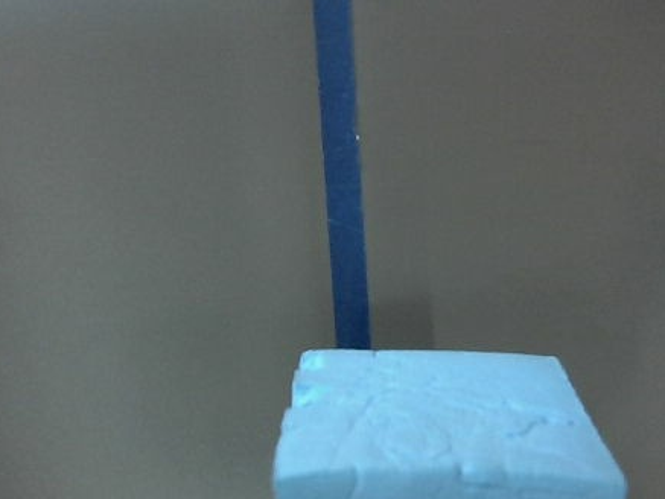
If you measured straight from the spot at pixel x=484, y=6 to the spot at pixel x=664, y=312 with a ruler, what would you get?
Answer: approx. 9.6 centimetres
Not the pixel distance, the real one: how far is the spot at pixel x=108, y=263 from the spot at pixel x=270, y=37?
Answer: approx. 7.8 centimetres
Straight-line distance, the spot at pixel x=437, y=206 to the spot at pixel x=166, y=492?
Answer: approx. 11.6 centimetres
How far is the spot at pixel x=484, y=6 from me, looking through this camera?
Answer: approx. 18.8 centimetres
In this photo, does the spot at pixel x=166, y=492 lie less than 50 centimetres from the point the shot was taken from? (Y/N)
Answer: Y
quick q: the spot at pixel x=437, y=206 under 40 centimetres from the cam? (Y/N)
Answer: Y
Estimate depth: the spot at pixel x=270, y=37.
Answer: approx. 19.5 centimetres
Could you estimate how far the spot at pixel x=664, y=312 is from the camera?
Answer: approx. 19.0 centimetres
